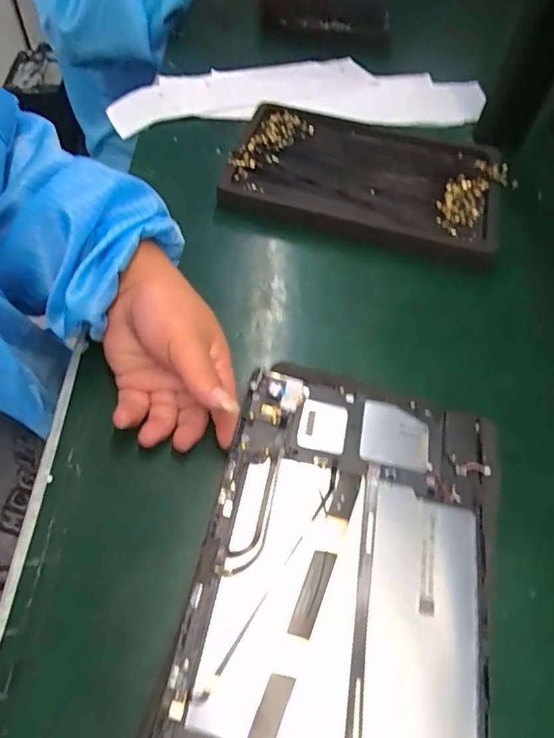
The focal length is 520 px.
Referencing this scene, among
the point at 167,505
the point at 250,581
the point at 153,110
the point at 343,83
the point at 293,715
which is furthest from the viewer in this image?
the point at 343,83

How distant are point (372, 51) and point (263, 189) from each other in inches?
12.13

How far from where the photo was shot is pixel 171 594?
11.17 inches

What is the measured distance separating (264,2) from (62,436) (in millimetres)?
665

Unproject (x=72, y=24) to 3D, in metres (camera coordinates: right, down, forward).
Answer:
(-0.250, -0.422, 0.638)

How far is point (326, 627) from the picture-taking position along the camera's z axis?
26.2 centimetres

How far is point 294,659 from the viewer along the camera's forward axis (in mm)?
253

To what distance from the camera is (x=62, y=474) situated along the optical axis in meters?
0.323

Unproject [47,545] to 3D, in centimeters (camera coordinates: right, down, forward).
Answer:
(-13.2, 10.2, 29.9)

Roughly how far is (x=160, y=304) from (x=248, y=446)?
0.104 meters

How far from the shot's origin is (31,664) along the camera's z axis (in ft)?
0.868

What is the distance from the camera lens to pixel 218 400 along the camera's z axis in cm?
30.6

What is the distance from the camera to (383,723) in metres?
0.241

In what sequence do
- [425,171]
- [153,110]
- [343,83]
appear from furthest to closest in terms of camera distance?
[343,83] > [153,110] > [425,171]

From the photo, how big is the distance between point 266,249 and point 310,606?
0.303 metres

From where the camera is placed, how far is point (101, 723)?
24.9 centimetres

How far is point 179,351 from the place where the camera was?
31.6 cm

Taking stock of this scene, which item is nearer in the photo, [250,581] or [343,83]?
[250,581]

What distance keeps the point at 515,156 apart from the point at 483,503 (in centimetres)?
41.8

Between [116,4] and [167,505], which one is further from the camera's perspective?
[116,4]

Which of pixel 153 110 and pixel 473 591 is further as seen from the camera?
pixel 153 110

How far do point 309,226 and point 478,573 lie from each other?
1.018 feet

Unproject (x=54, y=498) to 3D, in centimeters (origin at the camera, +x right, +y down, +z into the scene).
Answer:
(-13.4, 7.8, 31.5)
